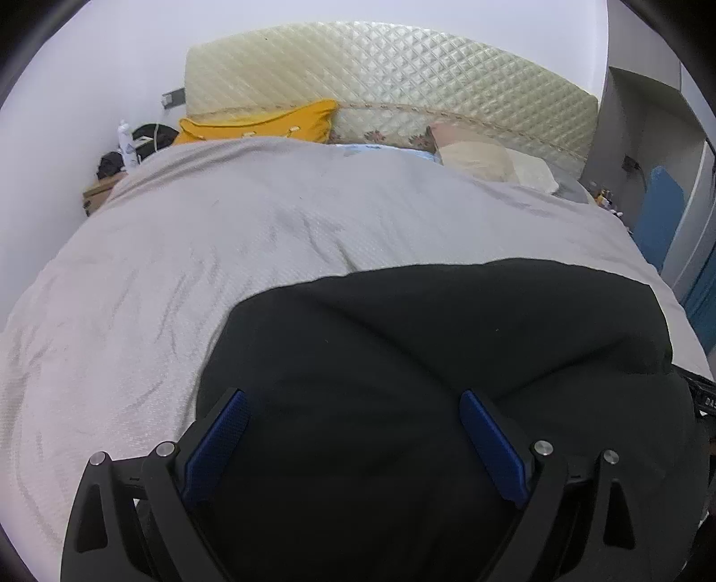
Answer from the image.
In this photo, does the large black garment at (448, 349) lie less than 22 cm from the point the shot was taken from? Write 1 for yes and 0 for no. 1
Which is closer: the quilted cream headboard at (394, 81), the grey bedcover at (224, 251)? the grey bedcover
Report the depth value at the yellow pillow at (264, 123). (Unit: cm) 72 cm
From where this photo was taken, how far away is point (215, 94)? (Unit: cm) 70 cm
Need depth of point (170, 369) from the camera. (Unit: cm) 23 cm
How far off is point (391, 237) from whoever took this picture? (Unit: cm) 39 cm
